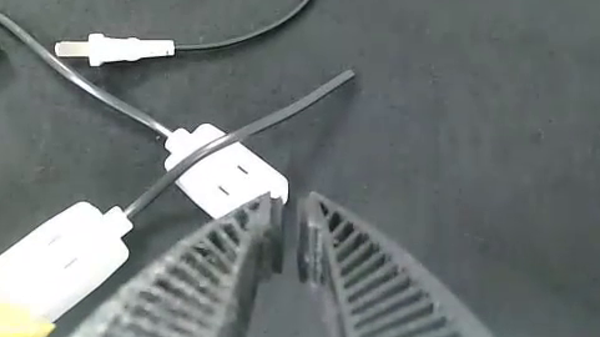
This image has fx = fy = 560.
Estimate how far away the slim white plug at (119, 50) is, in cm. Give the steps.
Physical size ~ 5.4 cm
Edges: (55, 50), (175, 50)
Size in the image = 175 - 55 = 120 px
Distance = focal length * physical size / size in the image = 560 * 5.4 / 120 = 25.2 cm
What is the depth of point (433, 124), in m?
0.268
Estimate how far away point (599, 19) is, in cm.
29.3
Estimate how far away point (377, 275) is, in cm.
10.0
